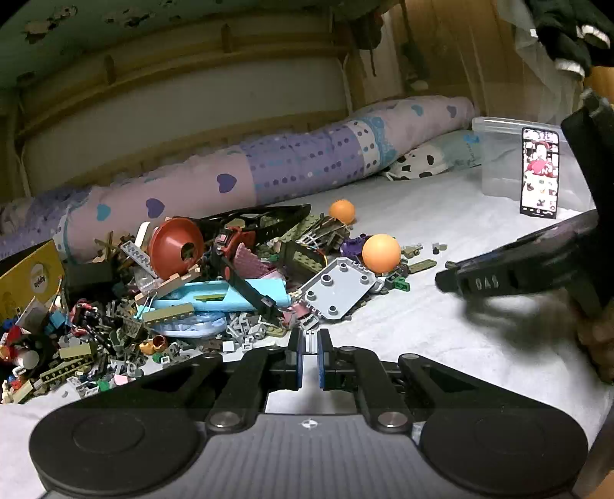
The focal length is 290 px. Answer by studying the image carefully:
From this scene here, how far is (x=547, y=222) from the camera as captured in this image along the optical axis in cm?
35.0

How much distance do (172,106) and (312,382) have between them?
1510mm

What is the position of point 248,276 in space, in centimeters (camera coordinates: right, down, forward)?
(-6.2, 0.9, 27.4)

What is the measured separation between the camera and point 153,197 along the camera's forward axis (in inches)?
21.28

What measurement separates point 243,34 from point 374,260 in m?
1.521

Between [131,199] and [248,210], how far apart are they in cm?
36.5

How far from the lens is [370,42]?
1.145 meters

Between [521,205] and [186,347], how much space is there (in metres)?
0.552

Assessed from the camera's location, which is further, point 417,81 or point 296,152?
point 417,81

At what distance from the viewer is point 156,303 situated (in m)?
0.263

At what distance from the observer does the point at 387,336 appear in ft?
0.675

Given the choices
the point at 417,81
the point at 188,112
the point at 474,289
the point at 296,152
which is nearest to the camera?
the point at 474,289

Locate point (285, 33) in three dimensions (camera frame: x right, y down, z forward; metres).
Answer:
(-0.143, -1.283, 1.176)

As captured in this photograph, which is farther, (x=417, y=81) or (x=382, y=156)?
(x=417, y=81)

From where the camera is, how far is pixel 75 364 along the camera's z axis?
196mm

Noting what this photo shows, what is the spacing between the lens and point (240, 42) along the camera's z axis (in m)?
1.116

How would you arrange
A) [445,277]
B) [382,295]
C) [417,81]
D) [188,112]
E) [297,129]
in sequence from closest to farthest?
[445,277]
[382,295]
[417,81]
[188,112]
[297,129]

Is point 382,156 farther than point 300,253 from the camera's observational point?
Yes

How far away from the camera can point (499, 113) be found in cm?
70.5

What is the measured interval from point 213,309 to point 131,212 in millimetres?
438

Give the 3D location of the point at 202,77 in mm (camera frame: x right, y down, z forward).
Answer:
(-561, -973, 1153)

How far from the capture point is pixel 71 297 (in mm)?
253

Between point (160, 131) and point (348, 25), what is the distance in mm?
1184
